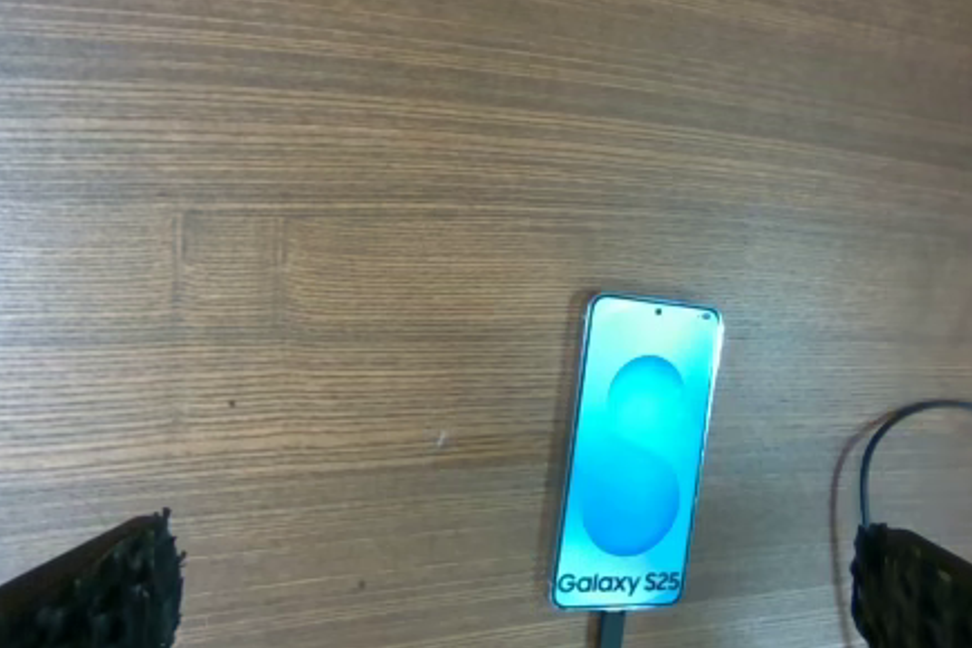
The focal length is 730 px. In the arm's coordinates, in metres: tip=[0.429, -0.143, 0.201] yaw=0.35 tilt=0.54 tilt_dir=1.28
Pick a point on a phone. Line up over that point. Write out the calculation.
Phone: at (651, 338)
Going straight down, the gripper lands at: (349, 370)
Gap right in the picture ≈ 0.135 m
Gap up in the picture ≈ 0.011 m
Picture right, in the arm's axes = (cos(yaw), sin(yaw)) = (cos(0.35), sin(0.35)) = (0.939, 0.343)
Picture up, in the arm's axes = (-sin(yaw), cos(yaw)) = (-0.343, 0.939)
Move = gap right × picture right + gap up × picture up = 0.135 × (0.939, 0.343) + 0.011 × (-0.343, 0.939) = (0.123, 0.057) m
Target = tip + move = (0.429, -0.143) + (0.123, 0.057) = (0.552, -0.086) m
Length of the move = √(0.123² + 0.057²) = 0.136 m
Already lined up (within 0.02 m)? 0.136 ≥ 0.02, so no
